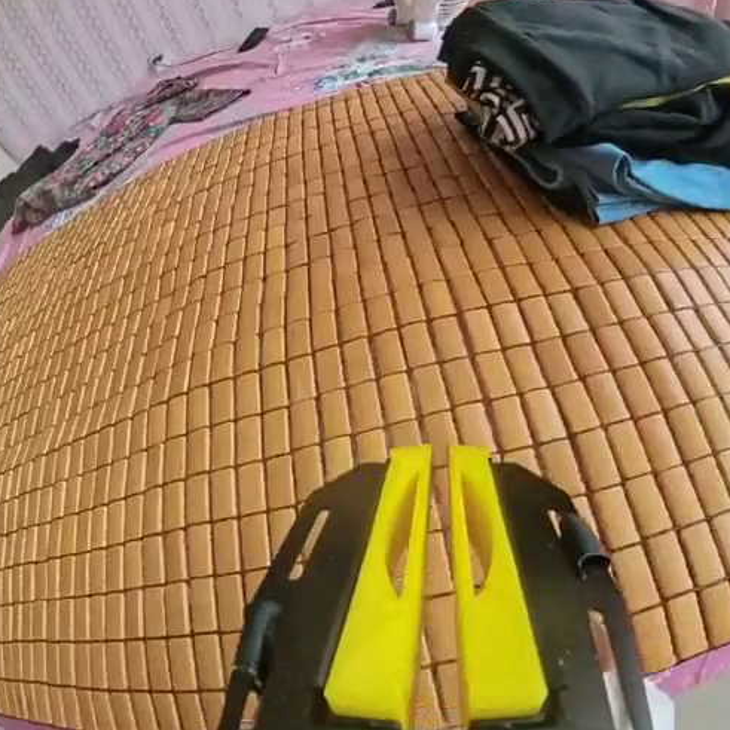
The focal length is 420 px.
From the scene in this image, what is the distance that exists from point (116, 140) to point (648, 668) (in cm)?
114.5

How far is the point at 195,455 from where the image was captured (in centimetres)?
30.5

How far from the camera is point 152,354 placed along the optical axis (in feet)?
1.274

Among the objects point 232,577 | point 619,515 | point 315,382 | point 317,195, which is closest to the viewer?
point 619,515

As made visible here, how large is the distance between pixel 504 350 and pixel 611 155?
7.20 inches

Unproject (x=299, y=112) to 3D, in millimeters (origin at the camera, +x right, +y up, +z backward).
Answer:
(-114, 400, -612)

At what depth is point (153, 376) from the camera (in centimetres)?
37.2

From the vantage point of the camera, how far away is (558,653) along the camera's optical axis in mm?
51

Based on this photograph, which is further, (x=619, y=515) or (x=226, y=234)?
(x=226, y=234)

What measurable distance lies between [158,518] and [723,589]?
0.387 m

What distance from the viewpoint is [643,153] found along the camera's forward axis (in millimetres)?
293

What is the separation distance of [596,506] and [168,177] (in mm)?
728

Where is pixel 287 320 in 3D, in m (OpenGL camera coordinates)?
(-0.065, 0.038, -0.351)

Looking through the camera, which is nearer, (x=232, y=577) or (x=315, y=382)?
(x=232, y=577)

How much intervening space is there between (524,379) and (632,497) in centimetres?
10.4

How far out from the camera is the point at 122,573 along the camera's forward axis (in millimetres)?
272

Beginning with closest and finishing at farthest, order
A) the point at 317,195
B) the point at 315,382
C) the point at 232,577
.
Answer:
1. the point at 232,577
2. the point at 315,382
3. the point at 317,195

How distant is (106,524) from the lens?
0.302 meters

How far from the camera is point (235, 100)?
2.449ft

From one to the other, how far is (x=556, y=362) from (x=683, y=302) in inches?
4.82

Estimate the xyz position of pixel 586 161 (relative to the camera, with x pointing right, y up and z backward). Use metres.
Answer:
(0.173, 0.177, -0.298)

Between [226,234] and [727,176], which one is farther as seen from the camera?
[226,234]

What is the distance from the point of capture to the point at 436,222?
37.3 centimetres
